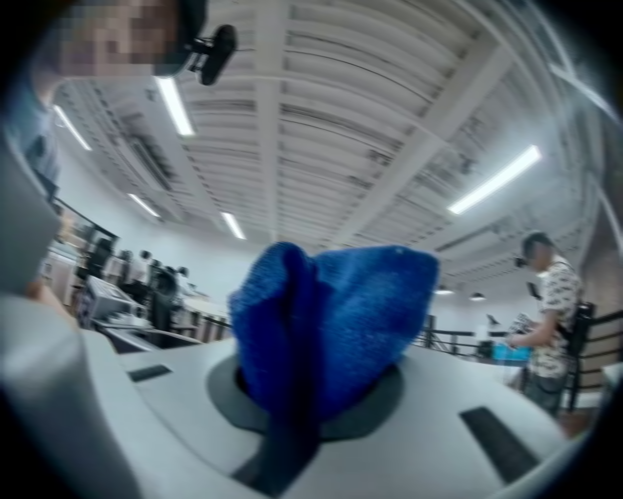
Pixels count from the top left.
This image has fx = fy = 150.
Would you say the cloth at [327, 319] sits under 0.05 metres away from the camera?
No.

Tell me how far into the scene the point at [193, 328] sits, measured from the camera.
Around 1.03 metres.

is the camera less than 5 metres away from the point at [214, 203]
Yes.

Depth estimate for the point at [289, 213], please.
Around 3.15 metres.

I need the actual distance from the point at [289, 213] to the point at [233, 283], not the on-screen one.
Around 2.25 metres.

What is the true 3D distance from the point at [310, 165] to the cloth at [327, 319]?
Around 2.20 metres.

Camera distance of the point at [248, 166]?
Around 2.10 metres.

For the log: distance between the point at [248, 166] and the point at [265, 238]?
Around 2.23 metres.

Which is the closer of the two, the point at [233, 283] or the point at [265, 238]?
The point at [233, 283].

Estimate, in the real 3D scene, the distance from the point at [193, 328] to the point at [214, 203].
Around 3.06 metres.

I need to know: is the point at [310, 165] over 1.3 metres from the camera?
Yes.

